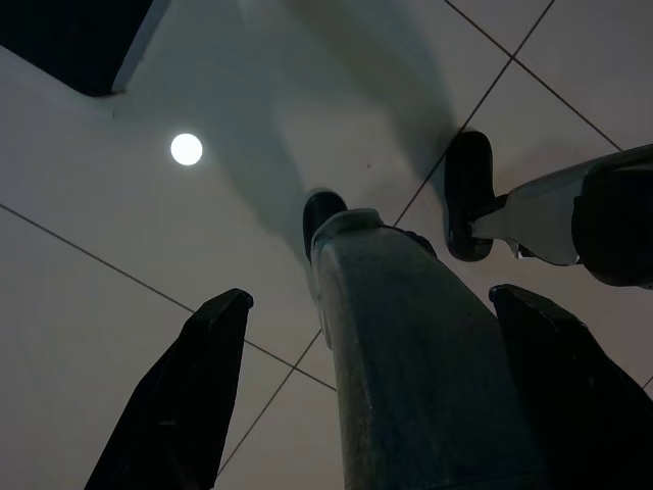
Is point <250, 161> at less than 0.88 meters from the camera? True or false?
true
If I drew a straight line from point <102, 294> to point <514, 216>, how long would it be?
approximately 0.556 meters
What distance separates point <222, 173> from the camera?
approximately 0.576 meters
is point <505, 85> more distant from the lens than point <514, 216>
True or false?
true
